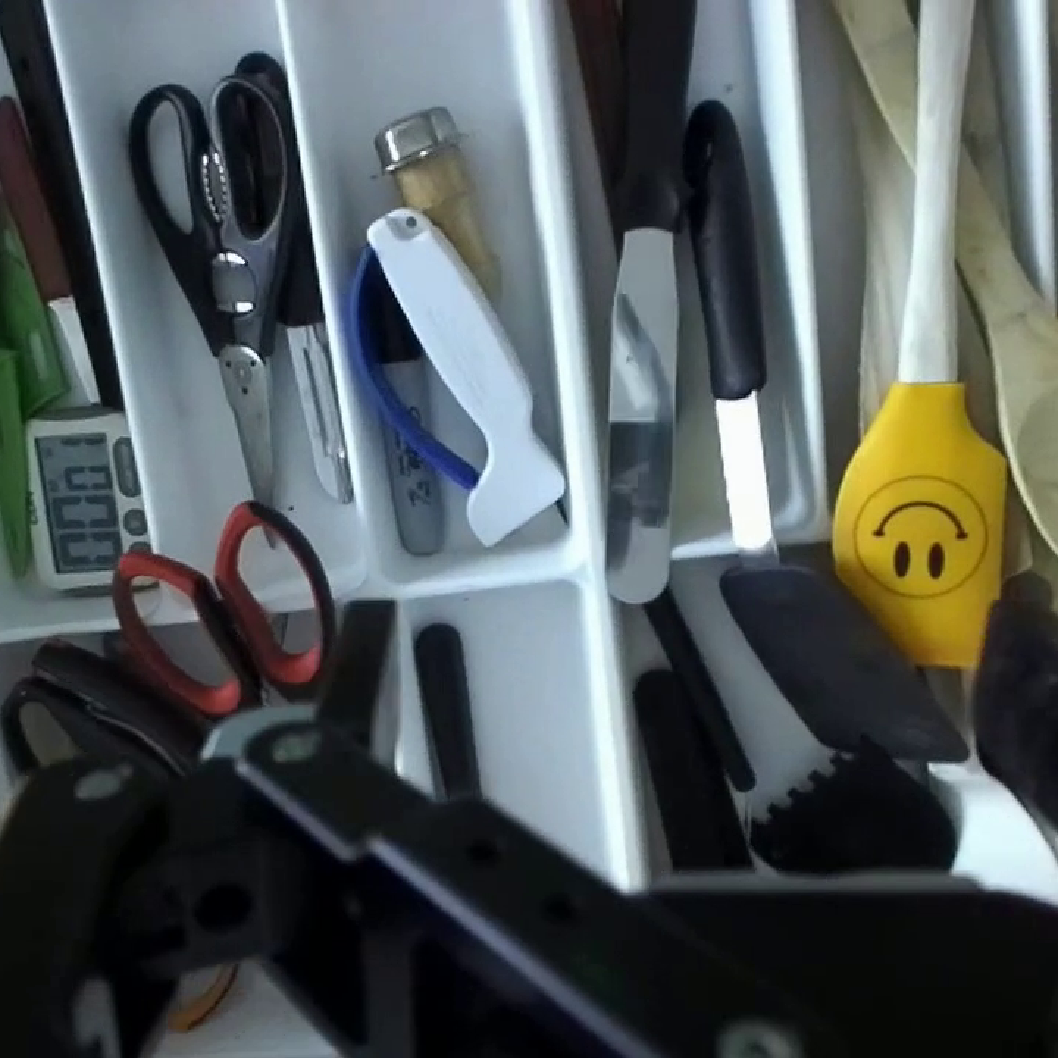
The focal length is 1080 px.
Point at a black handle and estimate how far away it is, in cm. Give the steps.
Position in the image: (711, 149)
Endpoints: (706, 103), (745, 396)
Size in pixels = √((745 - 706)² + (396 - 103)²) = 296 px
Actual size ≈ 12.3 cm
Depth = focal length × actual size / size in pixels = 1080 × 12.3 / 296 = 44.9 cm
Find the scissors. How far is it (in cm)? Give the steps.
Position in the image: (234, 619)
Endpoints: (134, 660), (326, 578)
Size in pixels = √((326 - 134)² + (660 - 578)²) = 209 px
Actual size ≈ 9.4 cm
Depth = focal length × actual size / size in pixels = 1080 × 9.4 / 209 = 48.6 cm
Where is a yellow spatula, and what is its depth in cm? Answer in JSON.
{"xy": [920, 490], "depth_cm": 40.5}
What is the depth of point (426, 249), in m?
0.428
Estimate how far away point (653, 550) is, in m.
0.455
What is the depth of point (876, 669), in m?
0.433
